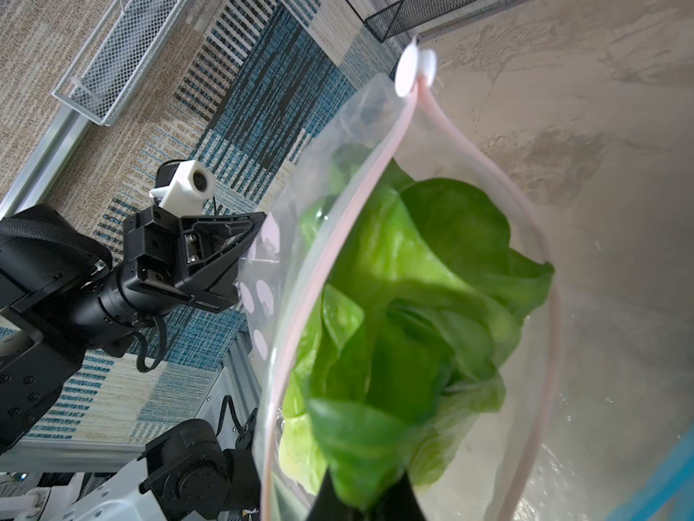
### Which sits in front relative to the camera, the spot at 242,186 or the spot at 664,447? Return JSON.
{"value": "spot at 664,447"}

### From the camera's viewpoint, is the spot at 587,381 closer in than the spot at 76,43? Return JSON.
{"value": true}

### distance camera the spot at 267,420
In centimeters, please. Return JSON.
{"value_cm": 9.7}

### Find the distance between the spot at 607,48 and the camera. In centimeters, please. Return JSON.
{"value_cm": 30.1}

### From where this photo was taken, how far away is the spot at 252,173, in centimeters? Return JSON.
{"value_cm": 60.2}

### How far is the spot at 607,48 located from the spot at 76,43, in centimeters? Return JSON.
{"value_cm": 68.7}

